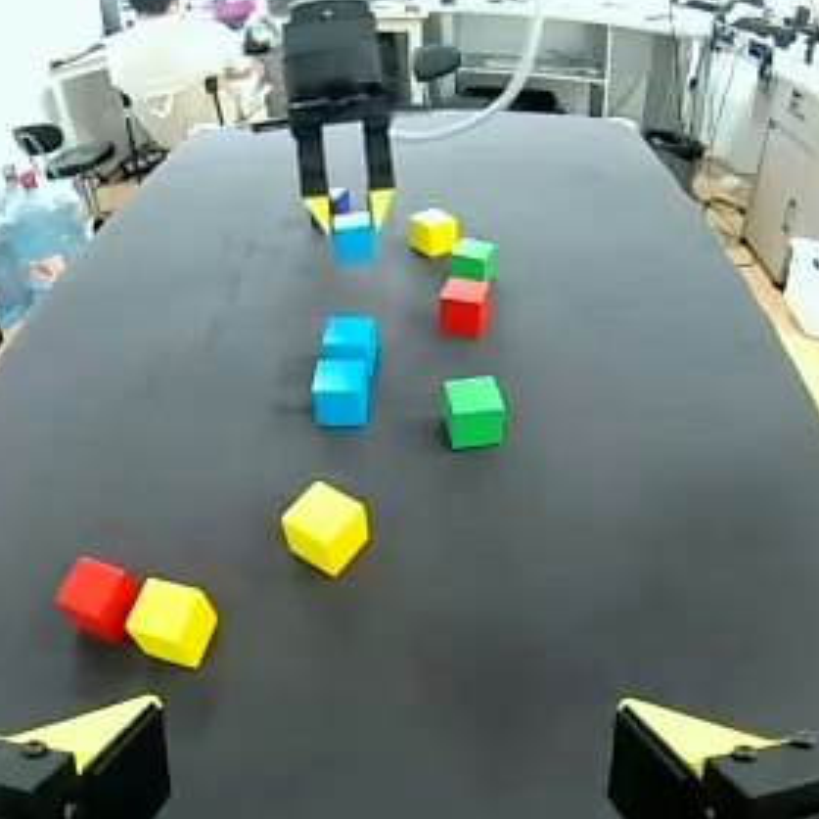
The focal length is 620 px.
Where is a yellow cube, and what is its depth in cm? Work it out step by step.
Location: (330, 529)
Endpoints: (293, 504), (359, 548)
Size in the image = √((359 - 293)² + (548 - 504)²) = 79 px
Real size ≈ 4.0 cm
Depth = focal length · real size / size in the image = 620 · 4.0 / 79 = 31.4 cm
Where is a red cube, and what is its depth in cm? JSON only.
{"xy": [101, 594], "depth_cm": 28.4}
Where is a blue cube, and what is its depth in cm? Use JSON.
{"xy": [341, 388], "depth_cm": 37.0}
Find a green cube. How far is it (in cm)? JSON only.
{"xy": [471, 397], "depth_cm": 35.9}
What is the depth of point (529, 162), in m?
0.67
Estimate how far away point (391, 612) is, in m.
0.30
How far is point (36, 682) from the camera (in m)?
0.28
